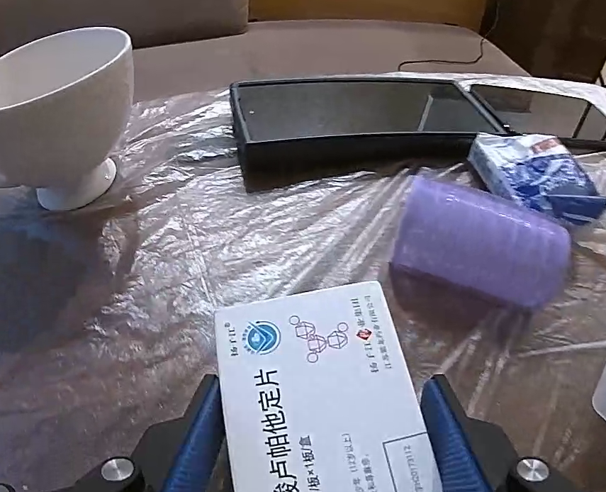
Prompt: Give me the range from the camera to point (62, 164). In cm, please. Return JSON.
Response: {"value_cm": 16.9}

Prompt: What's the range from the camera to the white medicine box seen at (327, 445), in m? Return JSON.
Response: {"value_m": 0.099}

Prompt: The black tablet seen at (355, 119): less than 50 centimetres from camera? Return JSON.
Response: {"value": true}

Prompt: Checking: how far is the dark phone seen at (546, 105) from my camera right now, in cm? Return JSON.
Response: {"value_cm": 30.2}

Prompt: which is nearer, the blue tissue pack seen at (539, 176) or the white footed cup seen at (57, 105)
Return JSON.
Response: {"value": "white footed cup"}

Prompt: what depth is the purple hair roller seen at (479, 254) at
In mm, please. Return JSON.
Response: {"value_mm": 160}

